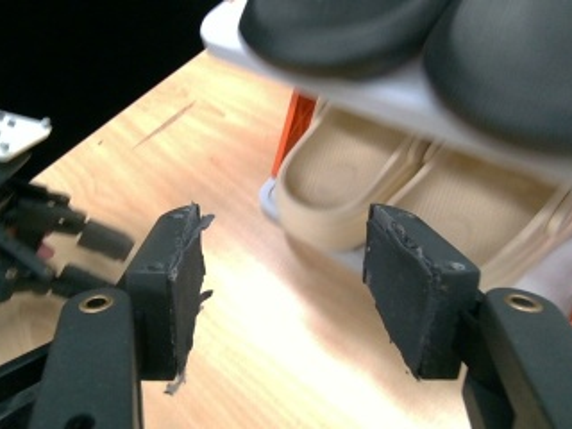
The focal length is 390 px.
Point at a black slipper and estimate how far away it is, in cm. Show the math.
Location: (328, 38)
Endpoints: (243, 38), (424, 38)
Size in pixels = 424 - 243 = 181 px
Real size ≈ 8.3 cm
Distance = focal length · real size / size in pixels = 390 · 8.3 / 181 = 17.9 cm
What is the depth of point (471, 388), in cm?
6.8
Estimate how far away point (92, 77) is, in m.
1.130
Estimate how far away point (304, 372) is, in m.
0.264
